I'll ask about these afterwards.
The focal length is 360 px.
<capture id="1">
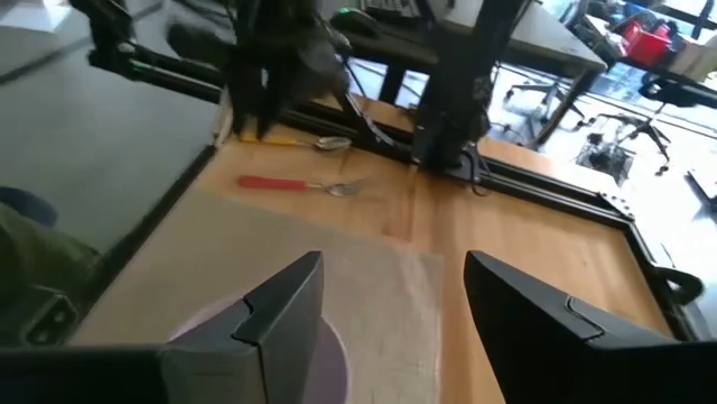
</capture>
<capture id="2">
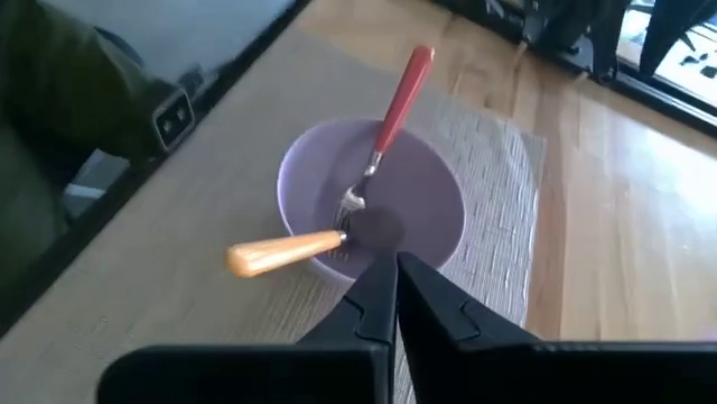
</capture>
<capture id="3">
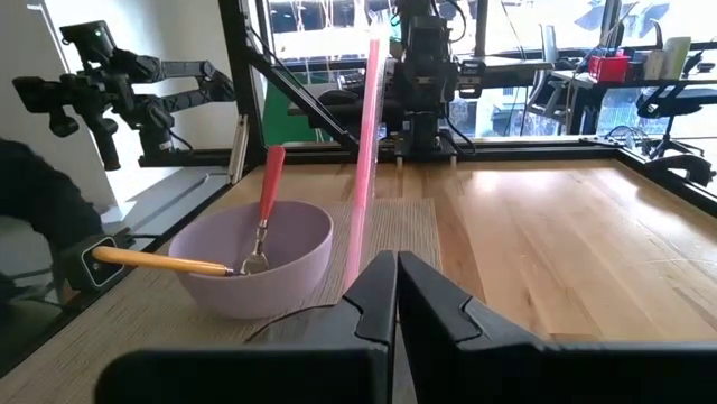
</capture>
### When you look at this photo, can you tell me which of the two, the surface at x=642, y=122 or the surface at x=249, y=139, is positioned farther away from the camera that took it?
surface at x=642, y=122

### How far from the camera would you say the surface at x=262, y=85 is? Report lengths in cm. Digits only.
76.2

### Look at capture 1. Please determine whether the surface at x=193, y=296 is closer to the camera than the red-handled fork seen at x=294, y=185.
Yep.

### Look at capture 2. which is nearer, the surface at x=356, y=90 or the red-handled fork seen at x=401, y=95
red-handled fork seen at x=401, y=95

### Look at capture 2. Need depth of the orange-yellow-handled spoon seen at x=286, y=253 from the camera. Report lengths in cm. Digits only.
21.2

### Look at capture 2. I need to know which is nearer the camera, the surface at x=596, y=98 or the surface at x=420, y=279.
surface at x=420, y=279

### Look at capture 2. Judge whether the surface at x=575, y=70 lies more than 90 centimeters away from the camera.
Nope.

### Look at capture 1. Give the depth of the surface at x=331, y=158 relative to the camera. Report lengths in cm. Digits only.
62.2

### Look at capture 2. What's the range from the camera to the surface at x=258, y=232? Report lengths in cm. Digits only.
31.5

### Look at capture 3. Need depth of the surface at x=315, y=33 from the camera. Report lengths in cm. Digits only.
312.7

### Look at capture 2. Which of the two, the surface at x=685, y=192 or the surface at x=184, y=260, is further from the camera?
surface at x=685, y=192

